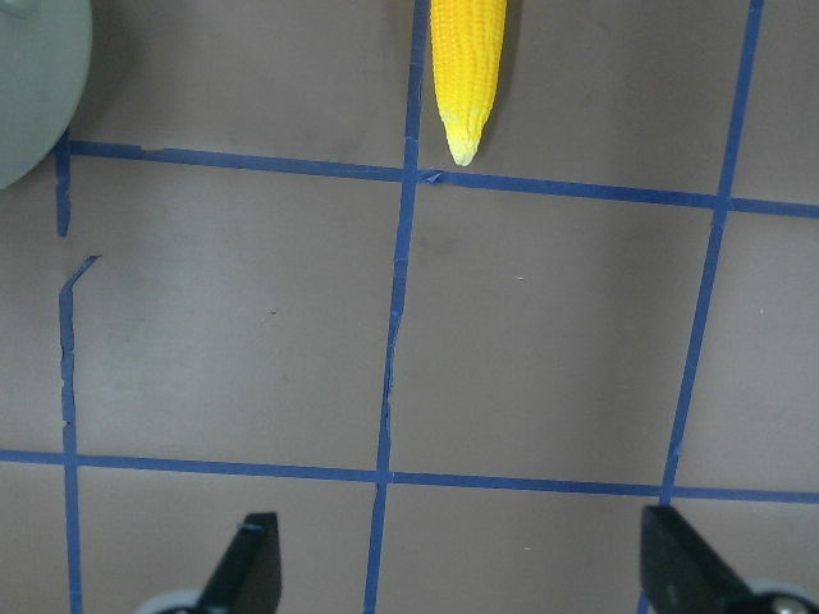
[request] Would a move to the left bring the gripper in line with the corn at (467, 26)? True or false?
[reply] false
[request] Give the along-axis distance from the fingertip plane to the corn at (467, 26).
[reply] 233 millimeters
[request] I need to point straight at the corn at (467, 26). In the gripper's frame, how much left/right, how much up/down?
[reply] right by 21 millimeters, up by 211 millimeters
